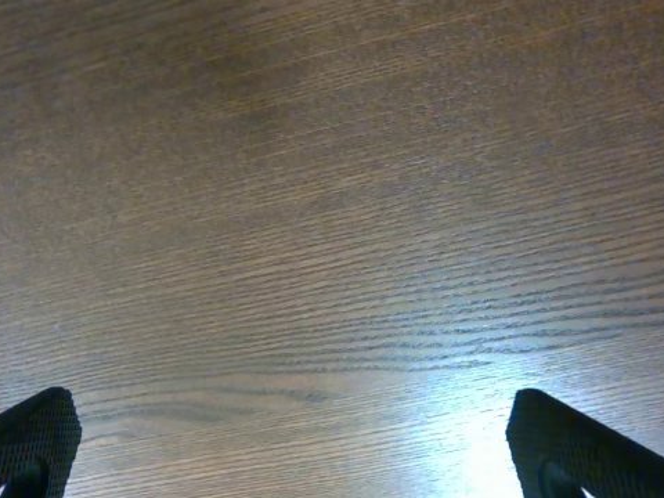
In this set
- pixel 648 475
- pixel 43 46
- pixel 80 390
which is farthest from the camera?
pixel 80 390

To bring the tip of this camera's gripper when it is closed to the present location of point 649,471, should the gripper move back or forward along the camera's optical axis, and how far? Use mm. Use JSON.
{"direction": "back", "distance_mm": 29}

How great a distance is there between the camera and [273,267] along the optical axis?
0.20 m

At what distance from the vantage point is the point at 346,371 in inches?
8.30

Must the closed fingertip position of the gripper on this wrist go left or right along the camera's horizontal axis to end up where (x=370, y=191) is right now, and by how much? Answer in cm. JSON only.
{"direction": "right", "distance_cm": 2.5}

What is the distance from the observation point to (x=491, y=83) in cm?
19.1

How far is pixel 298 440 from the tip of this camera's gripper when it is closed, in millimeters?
135

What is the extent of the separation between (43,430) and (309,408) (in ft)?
0.48

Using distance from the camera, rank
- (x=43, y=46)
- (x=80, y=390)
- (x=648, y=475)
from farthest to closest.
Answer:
(x=80, y=390) > (x=43, y=46) > (x=648, y=475)

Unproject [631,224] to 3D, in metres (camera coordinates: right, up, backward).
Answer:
(0.127, 0.010, -0.203)

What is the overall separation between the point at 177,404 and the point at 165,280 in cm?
6.2

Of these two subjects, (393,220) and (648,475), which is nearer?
(648,475)

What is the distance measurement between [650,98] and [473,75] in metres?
0.07

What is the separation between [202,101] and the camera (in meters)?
0.19

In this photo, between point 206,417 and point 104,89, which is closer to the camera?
point 104,89

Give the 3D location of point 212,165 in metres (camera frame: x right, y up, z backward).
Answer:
(-0.052, 0.037, -0.192)

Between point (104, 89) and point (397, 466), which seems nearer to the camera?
point (104, 89)

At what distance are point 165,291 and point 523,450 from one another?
6.26 inches

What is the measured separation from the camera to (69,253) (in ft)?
0.65

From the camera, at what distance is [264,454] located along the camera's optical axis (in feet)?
0.71

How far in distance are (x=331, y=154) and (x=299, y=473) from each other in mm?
154

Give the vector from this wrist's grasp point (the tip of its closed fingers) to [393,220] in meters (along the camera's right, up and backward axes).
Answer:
(0.035, 0.047, -0.105)

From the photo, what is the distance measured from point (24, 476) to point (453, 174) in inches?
6.97

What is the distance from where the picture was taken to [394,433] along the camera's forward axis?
21.7cm

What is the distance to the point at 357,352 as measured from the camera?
20.9cm

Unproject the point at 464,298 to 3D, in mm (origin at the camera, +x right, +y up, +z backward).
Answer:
(58, -22, -206)

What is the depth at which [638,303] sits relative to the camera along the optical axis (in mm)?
209
